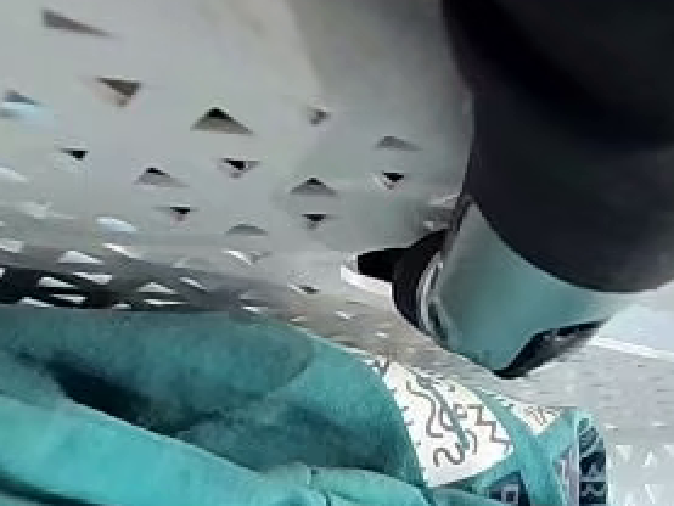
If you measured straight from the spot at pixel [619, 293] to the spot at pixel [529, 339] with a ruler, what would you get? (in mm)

approx. 20 mm

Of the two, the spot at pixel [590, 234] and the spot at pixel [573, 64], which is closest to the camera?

the spot at pixel [573, 64]

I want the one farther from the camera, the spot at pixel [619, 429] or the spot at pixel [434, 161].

the spot at pixel [619, 429]

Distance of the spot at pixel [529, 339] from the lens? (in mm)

approx. 112 mm

